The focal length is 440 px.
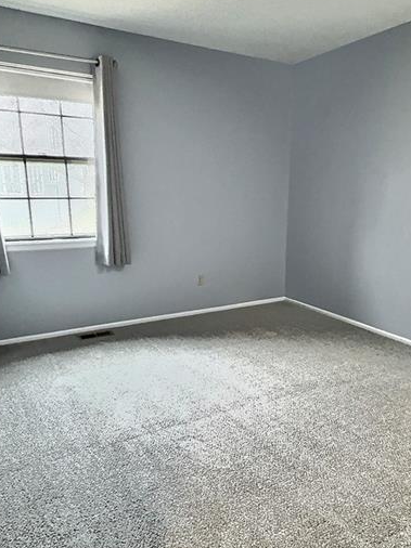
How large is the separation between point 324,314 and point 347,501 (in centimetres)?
278

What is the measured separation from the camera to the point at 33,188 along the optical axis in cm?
376

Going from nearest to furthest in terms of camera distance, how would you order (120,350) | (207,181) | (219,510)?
(219,510), (120,350), (207,181)

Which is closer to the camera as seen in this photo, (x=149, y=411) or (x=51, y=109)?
(x=149, y=411)

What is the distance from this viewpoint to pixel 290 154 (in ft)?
15.6

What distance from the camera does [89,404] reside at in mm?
2693

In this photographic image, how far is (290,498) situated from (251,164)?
3.47m

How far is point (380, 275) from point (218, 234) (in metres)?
1.65

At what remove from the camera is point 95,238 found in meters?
3.97

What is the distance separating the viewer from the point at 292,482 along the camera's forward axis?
1.90 meters

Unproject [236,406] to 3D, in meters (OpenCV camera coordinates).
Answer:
(0.20, 0.82, 2.62)

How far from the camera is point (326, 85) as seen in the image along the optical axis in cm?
420

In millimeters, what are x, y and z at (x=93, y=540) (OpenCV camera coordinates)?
(-417, 1006, 1631)

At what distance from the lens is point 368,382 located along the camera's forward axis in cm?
287

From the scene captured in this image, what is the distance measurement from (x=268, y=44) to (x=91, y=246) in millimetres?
2407

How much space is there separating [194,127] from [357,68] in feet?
5.08

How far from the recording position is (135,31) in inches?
149

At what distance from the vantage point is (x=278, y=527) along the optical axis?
1637 mm

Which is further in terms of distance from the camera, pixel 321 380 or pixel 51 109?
pixel 51 109

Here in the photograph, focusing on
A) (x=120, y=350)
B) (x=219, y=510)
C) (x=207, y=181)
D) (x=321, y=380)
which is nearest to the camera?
(x=219, y=510)

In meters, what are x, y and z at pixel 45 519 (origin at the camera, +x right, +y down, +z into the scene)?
(-0.64, 0.98, 1.75)

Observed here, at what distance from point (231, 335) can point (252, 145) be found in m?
2.00

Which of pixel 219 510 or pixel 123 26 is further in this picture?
pixel 123 26
